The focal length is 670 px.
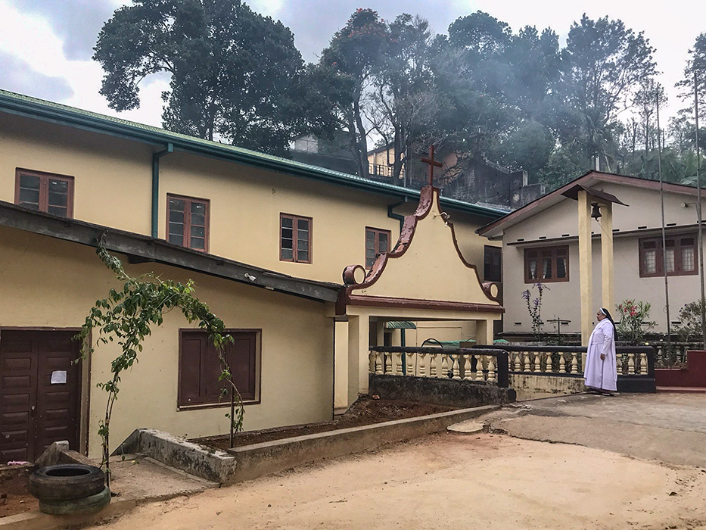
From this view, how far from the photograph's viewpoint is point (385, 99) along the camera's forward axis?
44.2m

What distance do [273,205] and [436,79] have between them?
99.7ft

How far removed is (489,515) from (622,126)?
156 feet

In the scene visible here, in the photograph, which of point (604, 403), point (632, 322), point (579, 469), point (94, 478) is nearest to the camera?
point (94, 478)

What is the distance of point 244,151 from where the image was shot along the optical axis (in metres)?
18.0

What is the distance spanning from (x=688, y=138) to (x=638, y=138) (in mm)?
5751

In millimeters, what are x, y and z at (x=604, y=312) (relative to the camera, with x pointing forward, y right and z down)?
(12808, 4792, 900)

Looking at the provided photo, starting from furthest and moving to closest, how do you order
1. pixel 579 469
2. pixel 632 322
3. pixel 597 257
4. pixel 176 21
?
pixel 176 21 → pixel 597 257 → pixel 632 322 → pixel 579 469

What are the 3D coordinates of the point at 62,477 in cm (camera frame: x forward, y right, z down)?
(612, -267, 195)

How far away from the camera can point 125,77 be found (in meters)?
43.1

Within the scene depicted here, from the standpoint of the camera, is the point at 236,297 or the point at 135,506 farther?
the point at 236,297

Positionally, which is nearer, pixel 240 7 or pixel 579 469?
pixel 579 469

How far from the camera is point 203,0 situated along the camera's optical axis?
43.5 m

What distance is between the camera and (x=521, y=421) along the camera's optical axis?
1000 cm

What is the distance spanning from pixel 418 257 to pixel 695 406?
5857 millimetres

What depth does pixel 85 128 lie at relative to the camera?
1253 centimetres

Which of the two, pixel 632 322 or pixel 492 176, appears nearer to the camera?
pixel 632 322

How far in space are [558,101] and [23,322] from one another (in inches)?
1803

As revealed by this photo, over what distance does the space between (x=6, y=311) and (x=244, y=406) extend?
442 cm

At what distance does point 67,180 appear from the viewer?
1277 centimetres

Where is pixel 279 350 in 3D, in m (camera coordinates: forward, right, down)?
(12.88, -1.41, 1.64)

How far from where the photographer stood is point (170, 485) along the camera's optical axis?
23.5ft

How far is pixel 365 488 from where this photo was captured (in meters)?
6.92
